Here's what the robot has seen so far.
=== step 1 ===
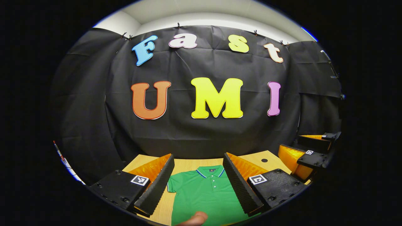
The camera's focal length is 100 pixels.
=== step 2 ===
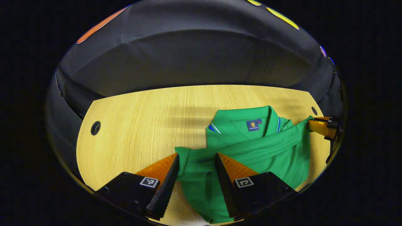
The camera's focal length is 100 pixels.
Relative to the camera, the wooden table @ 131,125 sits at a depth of 189 mm.
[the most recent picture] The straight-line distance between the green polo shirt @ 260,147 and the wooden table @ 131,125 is 267 mm.
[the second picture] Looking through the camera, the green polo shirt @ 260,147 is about 145 mm away.
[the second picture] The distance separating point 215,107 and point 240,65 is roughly 151 mm.
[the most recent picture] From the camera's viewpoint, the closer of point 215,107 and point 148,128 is point 148,128.
